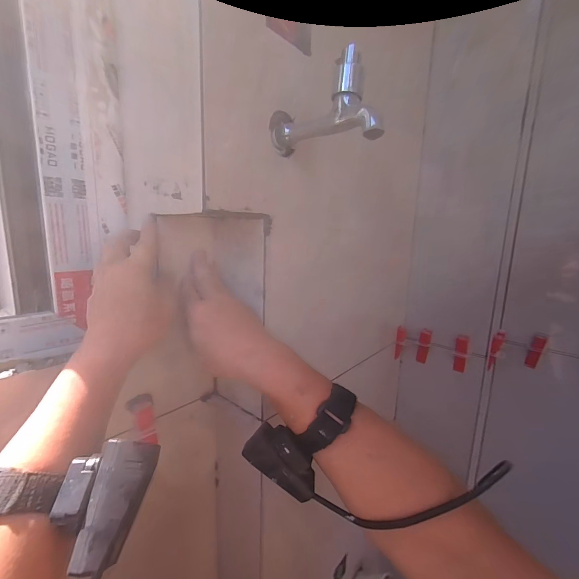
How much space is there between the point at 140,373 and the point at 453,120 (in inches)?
26.28

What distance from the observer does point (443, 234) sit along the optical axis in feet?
2.134

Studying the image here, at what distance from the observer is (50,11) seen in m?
0.308

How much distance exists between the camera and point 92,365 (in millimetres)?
233

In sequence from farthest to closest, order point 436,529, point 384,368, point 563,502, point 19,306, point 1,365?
point 563,502, point 384,368, point 19,306, point 1,365, point 436,529

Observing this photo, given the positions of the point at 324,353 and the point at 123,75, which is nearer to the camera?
the point at 123,75

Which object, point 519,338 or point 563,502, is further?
point 563,502

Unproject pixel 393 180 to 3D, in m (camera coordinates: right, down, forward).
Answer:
(0.219, -0.228, 0.650)

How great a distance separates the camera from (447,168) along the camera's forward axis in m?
0.624

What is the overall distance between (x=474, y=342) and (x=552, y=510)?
984mm

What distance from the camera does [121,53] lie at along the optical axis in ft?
1.156

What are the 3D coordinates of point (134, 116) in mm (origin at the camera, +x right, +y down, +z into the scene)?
(-187, -208, 372)

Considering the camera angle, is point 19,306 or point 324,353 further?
point 324,353

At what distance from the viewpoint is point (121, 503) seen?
7.59 inches

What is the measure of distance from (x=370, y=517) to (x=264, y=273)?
24.2 cm

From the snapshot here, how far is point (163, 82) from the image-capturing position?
38.1cm

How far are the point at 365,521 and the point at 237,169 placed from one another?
0.333 m

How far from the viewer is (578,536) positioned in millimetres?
976

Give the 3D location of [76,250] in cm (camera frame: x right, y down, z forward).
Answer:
(-24.4, -4.5, 35.4)

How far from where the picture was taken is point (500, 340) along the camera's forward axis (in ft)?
1.957

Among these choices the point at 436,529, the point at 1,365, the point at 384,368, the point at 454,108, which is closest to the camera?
the point at 436,529

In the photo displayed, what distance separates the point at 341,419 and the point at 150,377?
0.236 metres

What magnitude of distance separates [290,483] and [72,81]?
45.8 cm
